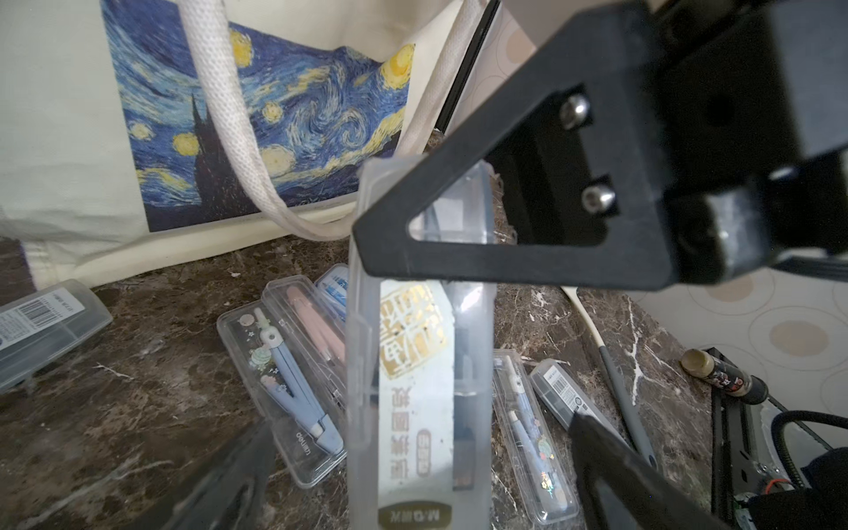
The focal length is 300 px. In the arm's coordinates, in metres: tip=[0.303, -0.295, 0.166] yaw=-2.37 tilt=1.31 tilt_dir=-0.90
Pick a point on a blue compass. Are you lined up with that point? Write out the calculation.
Blue compass: at (283, 380)
Spot straight below the gripper: (420, 431)
Error right in the picture: about -0.055 m
Error up in the picture: about 0.072 m
Picture right, in the arm's axes = (cos(yaw), sin(yaw)) = (cos(-2.37), sin(-2.37)) = (-0.717, -0.697)
Picture up, in the arm's axes = (-sin(yaw), cos(yaw)) = (0.697, -0.717)
Move = error right * picture right + error up * picture up = -0.055 * (-0.717, -0.697) + 0.072 * (0.697, -0.717) = (0.090, -0.013) m
New position = tip + move = (0.303, -0.295) + (0.090, -0.013) = (0.393, -0.308) m
Distance to move = sqrt(0.090^2 + (-0.013)^2) = 0.091 m
Lined up (within 0.02 m)? 0.091 >= 0.02, so no
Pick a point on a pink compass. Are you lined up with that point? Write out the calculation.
Pink compass: at (316, 330)
Spot straight below the gripper: (420, 431)
Error right in the picture: about -0.043 m
Error up in the picture: about 0.114 m
Picture right, in the arm's axes = (cos(yaw), sin(yaw)) = (cos(-2.37), sin(-2.37)) = (-0.717, -0.697)
Picture up, in the arm's axes = (-sin(yaw), cos(yaw)) = (0.697, -0.717)
Move = error right * picture right + error up * picture up = -0.043 * (-0.717, -0.697) + 0.114 * (0.697, -0.717) = (0.110, -0.052) m
New position = tip + move = (0.303, -0.295) + (0.110, -0.052) = (0.413, -0.347) m
Distance to move = sqrt(0.110^2 + (-0.052)^2) = 0.122 m
Lined up (within 0.02 m)? 0.122 >= 0.02, so no
